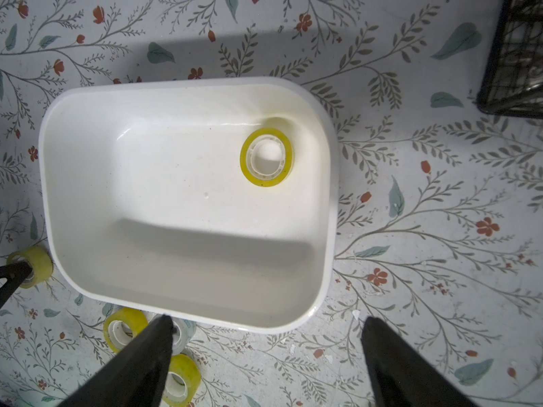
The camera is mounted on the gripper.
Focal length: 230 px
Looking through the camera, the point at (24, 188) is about 11 inches away.
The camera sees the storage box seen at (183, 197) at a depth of 9 inches.
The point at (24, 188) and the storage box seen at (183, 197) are 9 inches apart.
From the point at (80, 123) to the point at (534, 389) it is 17 inches.
